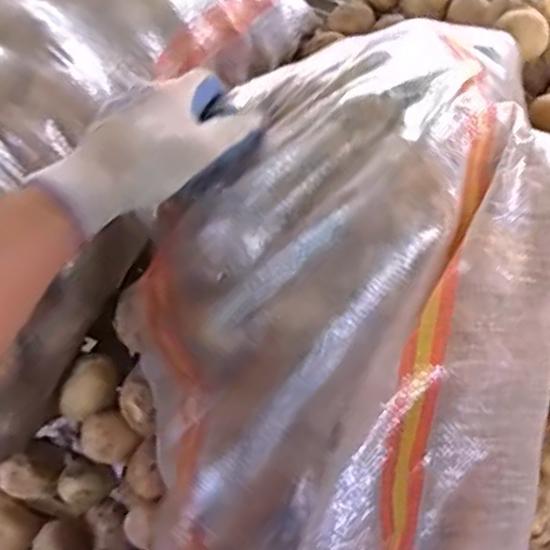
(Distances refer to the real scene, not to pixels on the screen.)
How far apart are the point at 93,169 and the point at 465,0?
0.545 metres

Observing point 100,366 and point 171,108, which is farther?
point 100,366

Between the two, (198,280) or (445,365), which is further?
(198,280)

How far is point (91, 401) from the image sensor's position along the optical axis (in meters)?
0.654

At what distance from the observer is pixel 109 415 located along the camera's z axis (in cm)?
65.0

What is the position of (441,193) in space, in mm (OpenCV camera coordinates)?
(114, -55, 475)

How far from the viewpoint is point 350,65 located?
1.843 ft

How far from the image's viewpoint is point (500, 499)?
433mm

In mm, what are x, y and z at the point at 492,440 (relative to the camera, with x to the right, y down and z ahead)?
(142, 108, 443)

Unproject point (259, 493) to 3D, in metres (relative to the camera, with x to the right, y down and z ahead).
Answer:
(-0.009, 0.160, 0.519)

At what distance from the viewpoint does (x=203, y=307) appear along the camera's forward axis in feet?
1.738

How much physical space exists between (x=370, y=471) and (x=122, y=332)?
1.004 feet

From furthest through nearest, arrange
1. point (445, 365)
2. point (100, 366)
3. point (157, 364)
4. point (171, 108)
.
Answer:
point (100, 366), point (157, 364), point (171, 108), point (445, 365)

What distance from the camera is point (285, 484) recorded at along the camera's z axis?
51.8 cm

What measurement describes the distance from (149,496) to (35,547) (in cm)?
11.7

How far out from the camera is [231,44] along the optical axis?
75.1 cm

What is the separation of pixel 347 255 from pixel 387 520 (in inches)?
7.18

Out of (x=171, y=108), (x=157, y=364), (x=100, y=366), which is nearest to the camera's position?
(x=171, y=108)

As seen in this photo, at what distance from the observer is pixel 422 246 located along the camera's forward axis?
486 mm

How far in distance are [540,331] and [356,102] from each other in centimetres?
21.2

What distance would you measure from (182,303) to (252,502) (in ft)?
0.503

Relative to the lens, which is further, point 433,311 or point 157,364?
point 157,364

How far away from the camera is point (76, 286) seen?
62.4 cm
